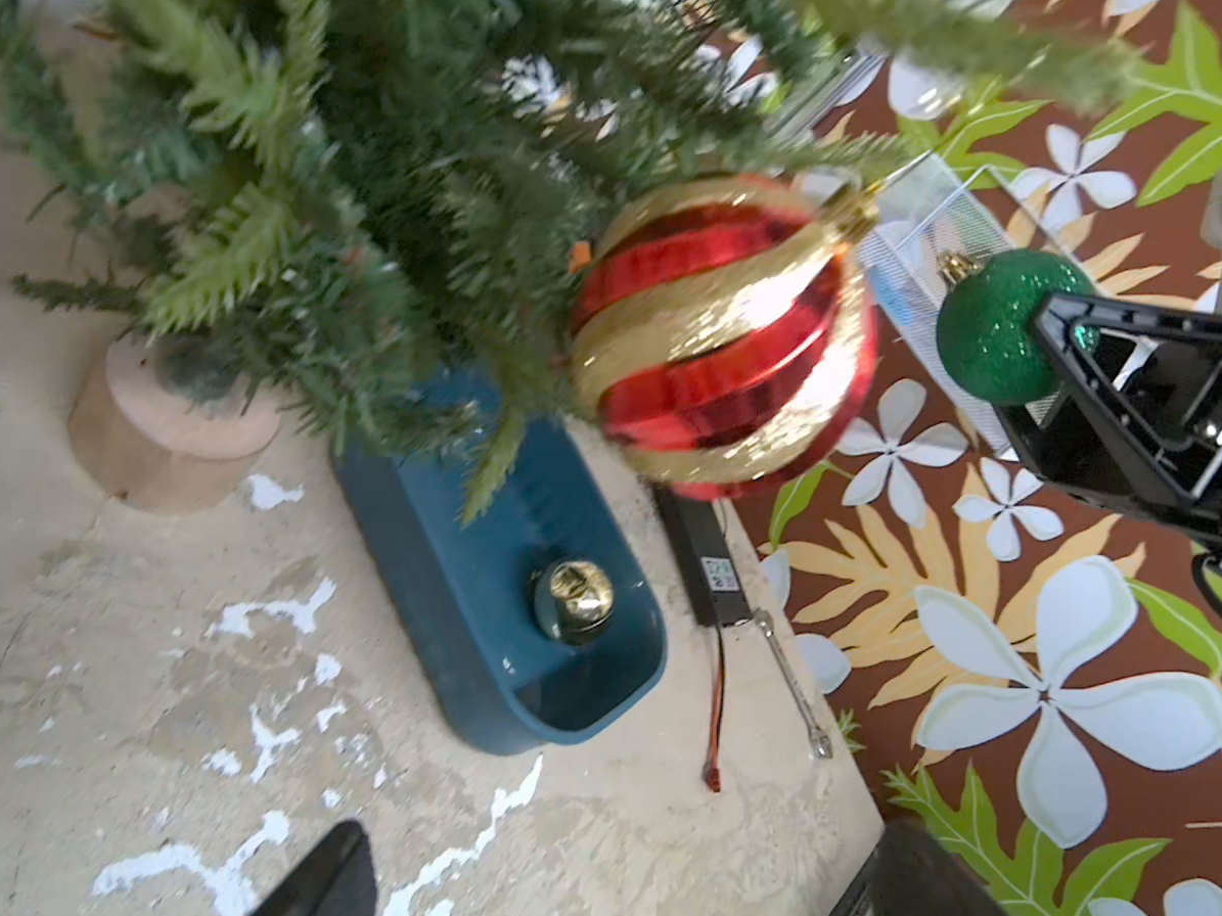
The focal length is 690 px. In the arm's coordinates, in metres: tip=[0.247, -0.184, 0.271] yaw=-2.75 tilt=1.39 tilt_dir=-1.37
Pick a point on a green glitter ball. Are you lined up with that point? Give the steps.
Green glitter ball: at (991, 356)
Where the gripper would land if it went straight down: below the image
Error right in the image ~ 0.129 m
Error up in the image ~ 0.188 m
Image right, in the arm's axes = (cos(yaw), sin(yaw)) = (cos(-2.75), sin(-2.75)) = (-0.924, -0.382)
Image up, in the arm's axes = (-sin(yaw), cos(yaw)) = (0.382, -0.924)
Move = error right * image right + error up * image up = 0.129 * (-0.924, -0.382) + 0.188 * (0.382, -0.924) = (-0.047, -0.223) m
Goal = tip + move = (0.247, -0.184) + (-0.047, -0.223) = (0.200, -0.407) m
Length of the move = sqrt((-0.047)**2 + (-0.223)**2) = 0.228 m
Lined up (within 0.02 m)? 0.228 >= 0.02, so no
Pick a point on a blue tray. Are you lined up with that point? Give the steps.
Blue tray: at (500, 679)
Where the gripper would land if it went straight down: below the image
Error right in the image ~ 0.098 m
Error up in the image ~ 0.158 m
Image right, in the arm's axes = (cos(yaw), sin(yaw)) = (cos(-2.75), sin(-2.75)) = (-0.924, -0.382)
Image up, in the arm's axes = (-sin(yaw), cos(yaw)) = (0.382, -0.924)
Move = error right * image right + error up * image up = 0.098 * (-0.924, -0.382) + 0.158 * (0.382, -0.924) = (-0.030, -0.183) m
Goal = tip + move = (0.247, -0.184) + (-0.030, -0.183) = (0.217, -0.367) m
Length of the move = sqrt((-0.030)**2 + (-0.183)**2) = 0.185 m
Lined up (within 0.02 m)? 0.185 >= 0.02, so no
